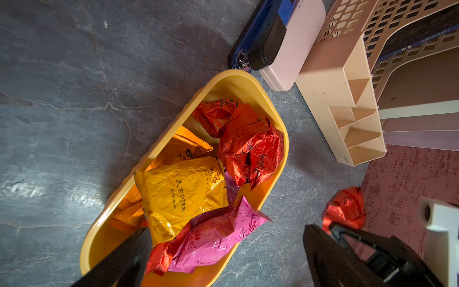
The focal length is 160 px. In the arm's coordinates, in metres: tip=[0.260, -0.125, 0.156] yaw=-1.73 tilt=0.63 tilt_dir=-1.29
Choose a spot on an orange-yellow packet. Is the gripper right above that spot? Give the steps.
Orange-yellow packet: at (182, 189)
Where the gripper would land: (188, 186)
Gap right in the picture ≈ -0.006 m
Gap up in the picture ≈ -0.001 m
Picture right, in the arm's axes = (cos(yaw), sin(yaw)) = (cos(-1.73), sin(-1.73)) = (-0.159, -0.987)
Picture up, in the arm's axes = (-sin(yaw), cos(yaw)) = (0.987, -0.159)
Move = gap right * picture right + gap up * picture up = -0.006 * (-0.159, -0.987) + (-0.001) * (0.987, -0.159) = (0.000, 0.006) m
Target = tip + move = (0.260, -0.125) + (0.000, 0.006) = (0.260, -0.119) m
Distance to move = sqrt(0.000^2 + 0.006^2) = 0.006 m
Lined up (within 0.02 m)? 0.006 < 0.02, so yes
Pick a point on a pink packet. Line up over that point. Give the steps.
Pink packet: at (211, 239)
Where the gripper would land: (188, 186)
Gap right in the picture ≈ 0.021 m
Gap up in the picture ≈ -0.063 m
Picture right, in the arm's axes = (cos(yaw), sin(yaw)) = (cos(-1.73), sin(-1.73)) = (-0.159, -0.987)
Picture up, in the arm's axes = (-sin(yaw), cos(yaw)) = (0.987, -0.159)
Move = gap right * picture right + gap up * picture up = 0.021 * (-0.159, -0.987) + (-0.063) * (0.987, -0.159) = (-0.066, -0.011) m
Target = tip + move = (0.260, -0.125) + (-0.066, -0.011) = (0.194, -0.136) m
Distance to move = sqrt((-0.066)^2 + (-0.011)^2) = 0.067 m
Lined up already (within 0.02 m)? 0.067 >= 0.02, so no
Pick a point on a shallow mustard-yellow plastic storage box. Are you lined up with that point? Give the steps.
Shallow mustard-yellow plastic storage box: at (235, 85)
Where the gripper would land: (188, 186)
Gap right in the picture ≈ 0.077 m
Gap up in the picture ≈ 0.091 m
Picture right, in the arm's axes = (cos(yaw), sin(yaw)) = (cos(-1.73), sin(-1.73)) = (-0.159, -0.987)
Picture up, in the arm's axes = (-sin(yaw), cos(yaw)) = (0.987, -0.159)
Move = gap right * picture right + gap up * picture up = 0.077 * (-0.159, -0.987) + 0.091 * (0.987, -0.159) = (0.078, -0.090) m
Target = tip + move = (0.260, -0.125) + (0.078, -0.090) = (0.338, -0.215) m
Distance to move = sqrt(0.078^2 + (-0.090)^2) = 0.119 m
Lined up (within 0.02 m)? 0.119 >= 0.02, so no
